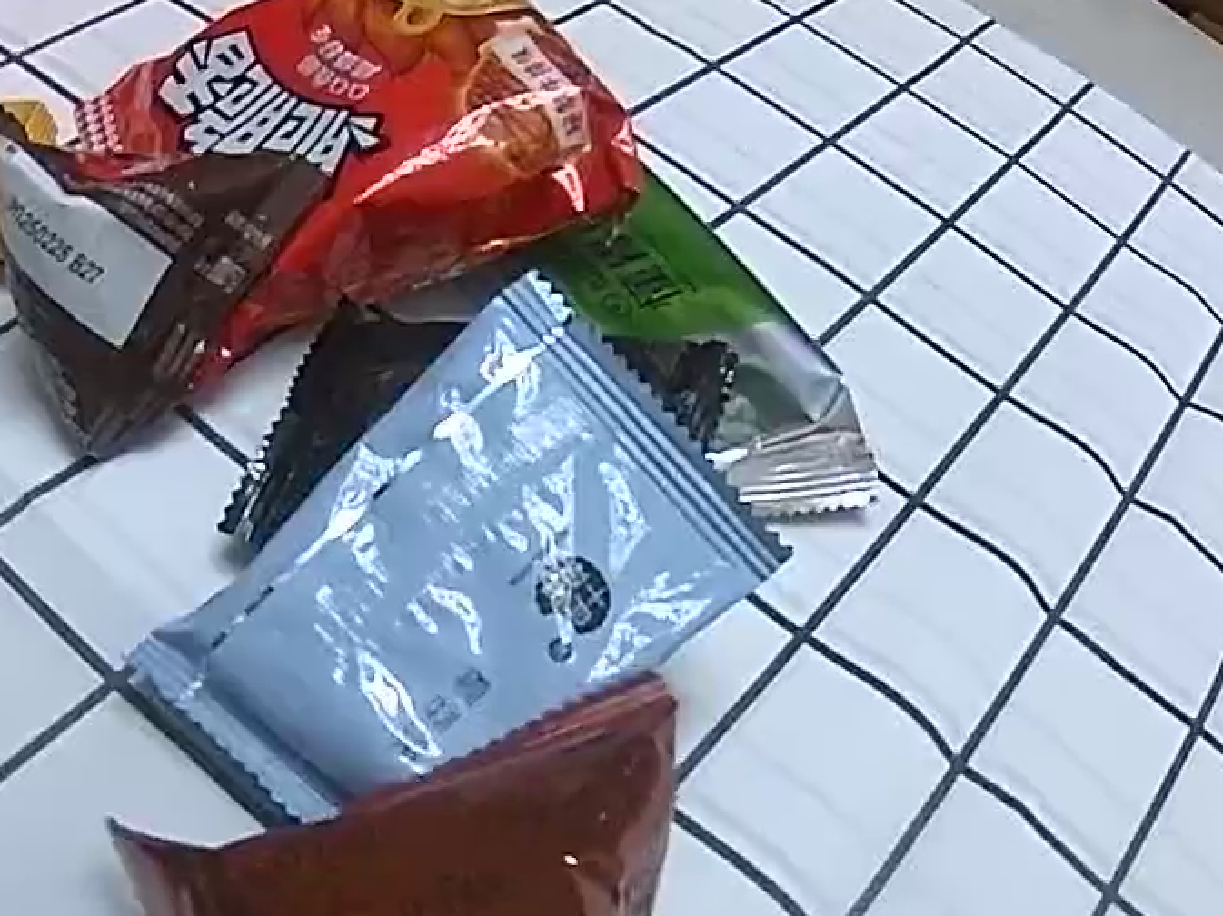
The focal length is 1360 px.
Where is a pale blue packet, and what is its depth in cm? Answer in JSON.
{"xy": [526, 537], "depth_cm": 19.5}
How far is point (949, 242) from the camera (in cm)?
31.1
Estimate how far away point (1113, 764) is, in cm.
23.6
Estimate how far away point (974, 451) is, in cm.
27.3
